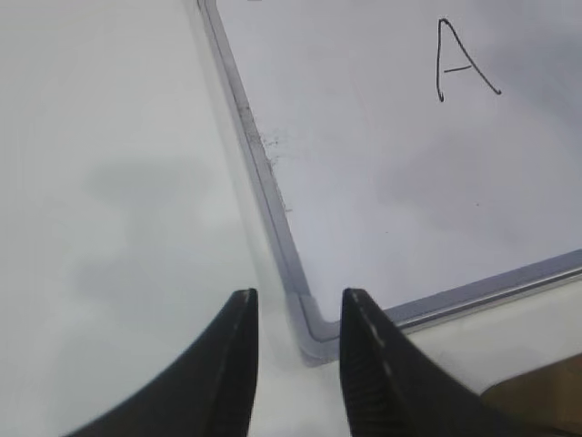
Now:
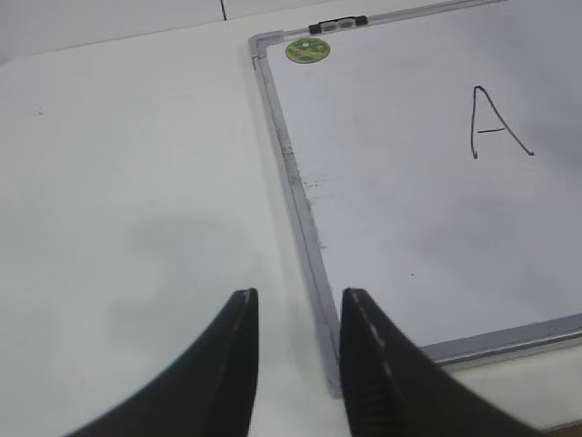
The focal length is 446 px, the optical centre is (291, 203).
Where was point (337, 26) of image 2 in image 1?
out of view
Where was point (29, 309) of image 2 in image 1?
out of view
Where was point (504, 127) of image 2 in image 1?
[470, 65]
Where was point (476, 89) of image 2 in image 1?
[441, 23]
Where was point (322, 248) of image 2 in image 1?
[287, 212]
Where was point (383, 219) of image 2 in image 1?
[349, 175]
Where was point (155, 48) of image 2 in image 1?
out of view
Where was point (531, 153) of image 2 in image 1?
[499, 92]
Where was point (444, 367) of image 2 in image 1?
[418, 326]
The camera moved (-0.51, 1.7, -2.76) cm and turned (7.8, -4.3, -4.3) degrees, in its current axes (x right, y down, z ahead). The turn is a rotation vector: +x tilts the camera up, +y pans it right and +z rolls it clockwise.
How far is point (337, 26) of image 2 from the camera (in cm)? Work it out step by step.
Match in image 1: out of view, so can't triangulate
Estimated depth ≈ 59.1 cm
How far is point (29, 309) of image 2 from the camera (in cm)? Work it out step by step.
Match in image 1: out of view, so can't triangulate
Estimated depth ≈ 36.5 cm
